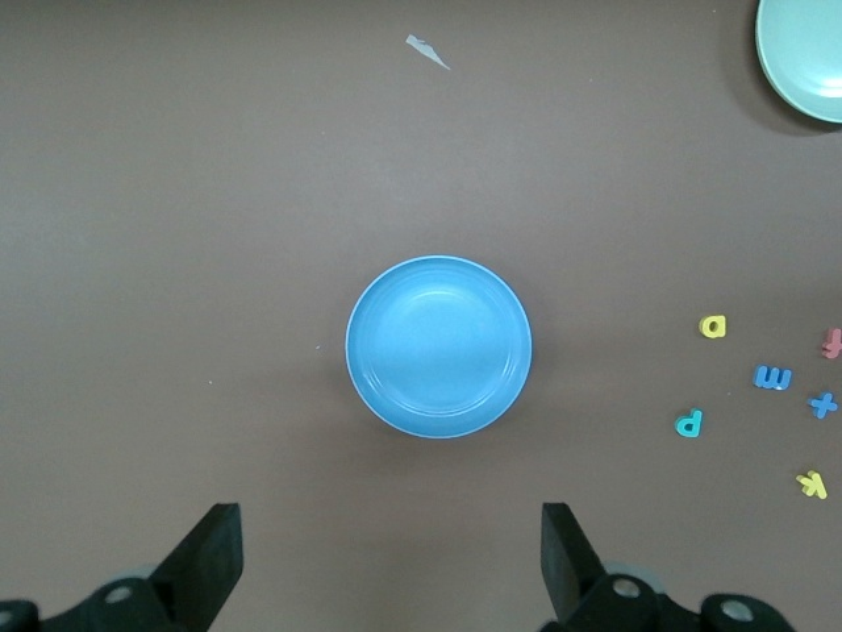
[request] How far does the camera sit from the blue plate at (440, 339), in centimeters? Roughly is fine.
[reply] 56 centimeters
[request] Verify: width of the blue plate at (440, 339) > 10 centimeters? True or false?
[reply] true
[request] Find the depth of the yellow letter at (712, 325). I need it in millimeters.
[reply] 554 millimeters
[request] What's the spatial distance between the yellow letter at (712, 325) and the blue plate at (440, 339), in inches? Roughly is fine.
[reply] 12 inches
